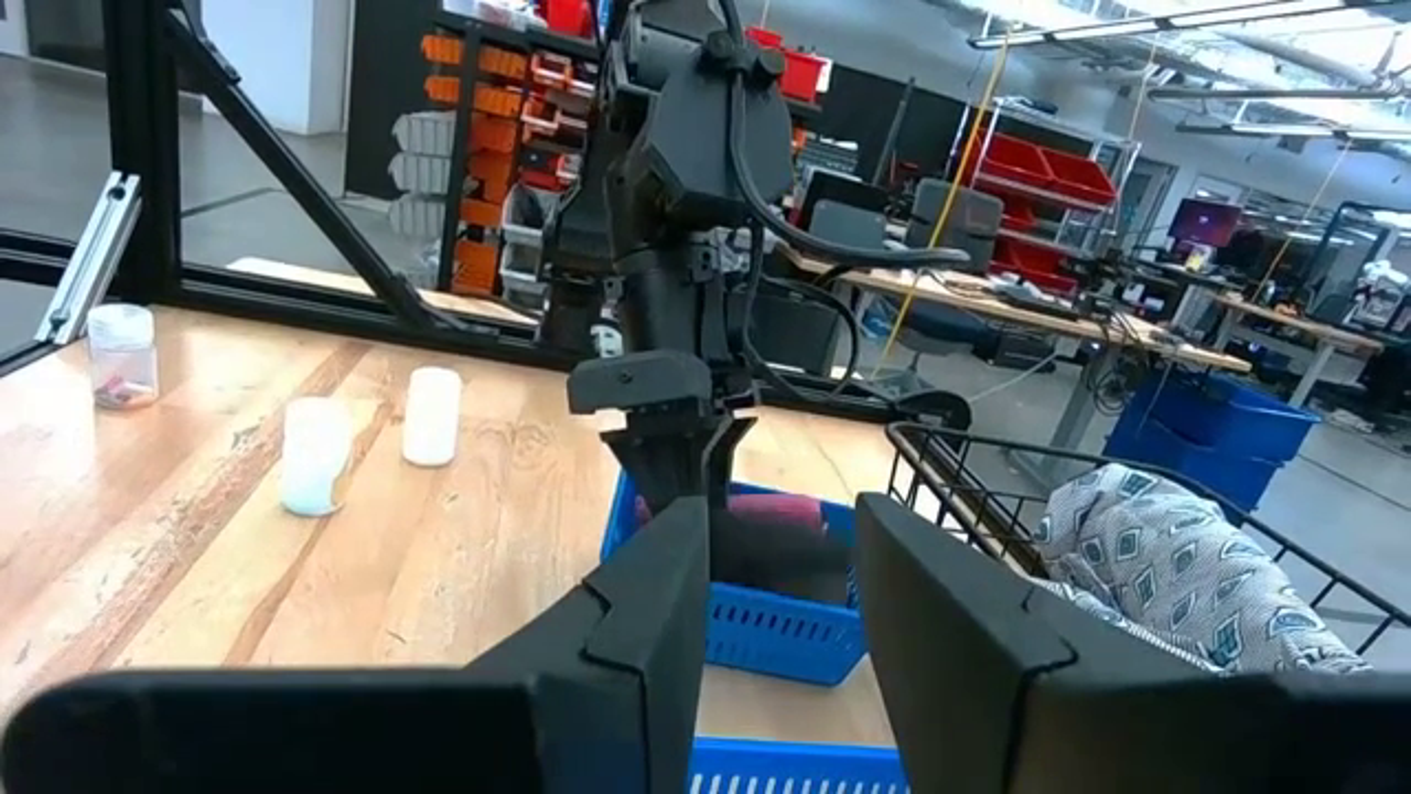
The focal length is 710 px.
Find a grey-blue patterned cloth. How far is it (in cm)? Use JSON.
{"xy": [1138, 541], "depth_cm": 37.9}
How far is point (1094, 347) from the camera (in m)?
2.928
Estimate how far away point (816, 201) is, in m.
2.245
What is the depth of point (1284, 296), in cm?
432.2
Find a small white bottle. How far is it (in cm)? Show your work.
Pixel: (433, 393)
Edges: (427, 466), (436, 370)
Span in pixels = √((436 - 427)² + (466 - 370)²) = 96 px
True span ≈ 6.7 cm
Depth = focal length × true span / span in pixels = 710 × 6.7 / 96 = 49.6 cm
